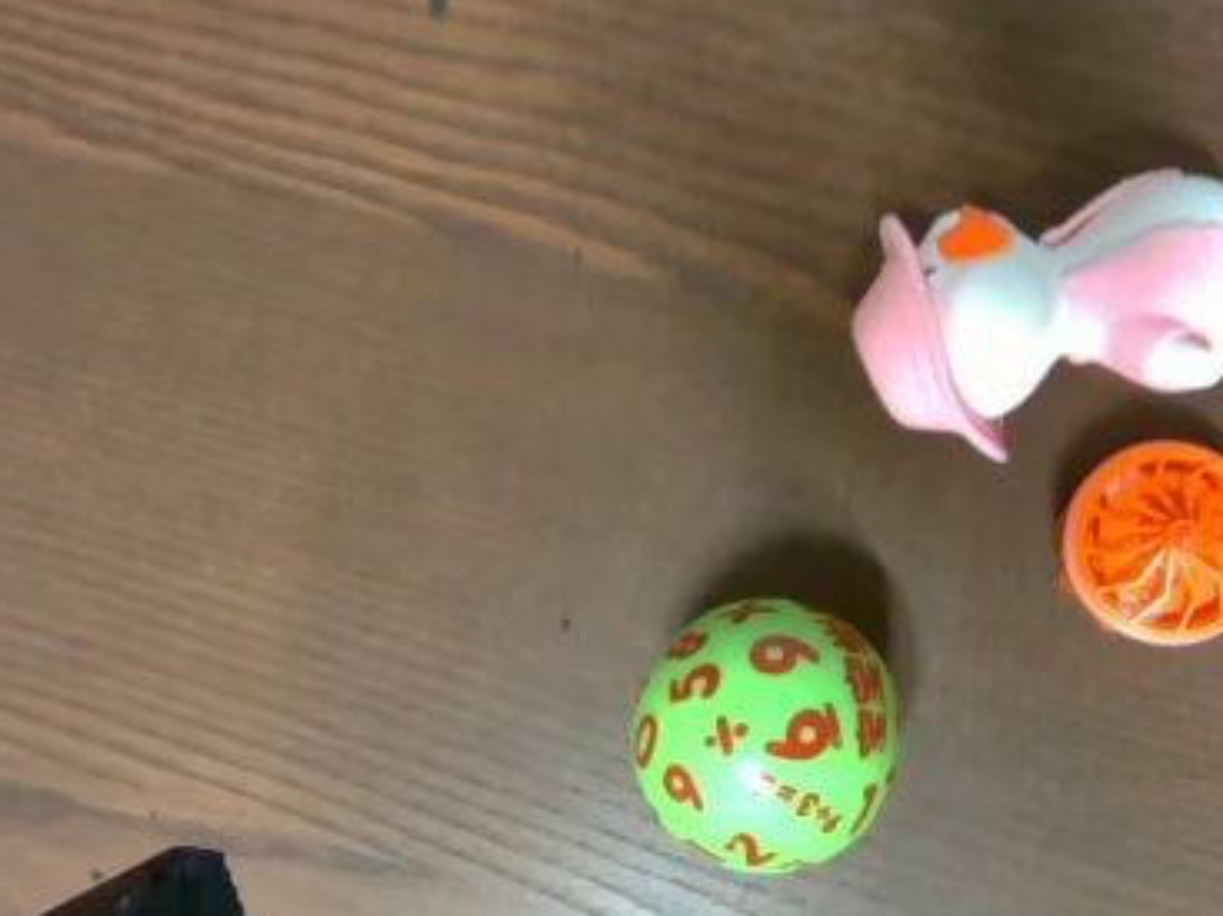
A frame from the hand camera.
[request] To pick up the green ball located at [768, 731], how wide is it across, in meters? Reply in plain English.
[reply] A gripper closing on the green ball located at [768, 731] needs an opening of about 0.06 meters.
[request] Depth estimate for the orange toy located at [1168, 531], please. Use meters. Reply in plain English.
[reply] Measured from the camera, the orange toy located at [1168, 531] is 0.27 meters away.
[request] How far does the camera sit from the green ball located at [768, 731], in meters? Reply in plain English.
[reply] The distance between the lens and the green ball located at [768, 731] is 0.24 meters.
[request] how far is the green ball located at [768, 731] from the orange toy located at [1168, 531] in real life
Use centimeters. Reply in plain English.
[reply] The direct distance between the orange toy located at [1168, 531] and the green ball located at [768, 731] works out to 12 centimeters.
